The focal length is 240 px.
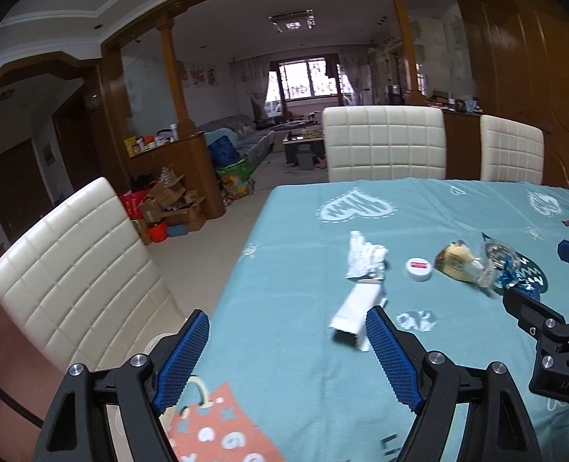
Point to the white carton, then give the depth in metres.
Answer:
(356, 312), 0.240 metres

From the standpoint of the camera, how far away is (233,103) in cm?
497.5

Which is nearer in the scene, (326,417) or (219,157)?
(326,417)

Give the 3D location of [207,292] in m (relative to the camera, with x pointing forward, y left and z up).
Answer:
(1.473, 0.501, -0.391)

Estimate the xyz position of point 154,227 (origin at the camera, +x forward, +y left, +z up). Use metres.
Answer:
(2.134, 1.274, 0.050)

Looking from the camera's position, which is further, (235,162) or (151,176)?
(235,162)

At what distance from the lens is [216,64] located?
4071mm

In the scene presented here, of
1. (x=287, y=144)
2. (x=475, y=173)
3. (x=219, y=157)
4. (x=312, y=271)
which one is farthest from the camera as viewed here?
(x=287, y=144)

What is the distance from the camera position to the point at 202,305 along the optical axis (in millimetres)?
1377

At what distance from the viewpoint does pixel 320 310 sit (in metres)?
0.285

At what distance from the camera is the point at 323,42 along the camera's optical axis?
164.22 inches

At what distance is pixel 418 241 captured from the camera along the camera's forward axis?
1.192 ft

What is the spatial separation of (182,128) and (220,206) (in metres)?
0.890

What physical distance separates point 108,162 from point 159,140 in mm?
665

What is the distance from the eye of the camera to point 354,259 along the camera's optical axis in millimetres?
325

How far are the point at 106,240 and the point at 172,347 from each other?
20.72 inches

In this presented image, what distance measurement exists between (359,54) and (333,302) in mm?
6019

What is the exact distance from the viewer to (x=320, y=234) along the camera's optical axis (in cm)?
43.1
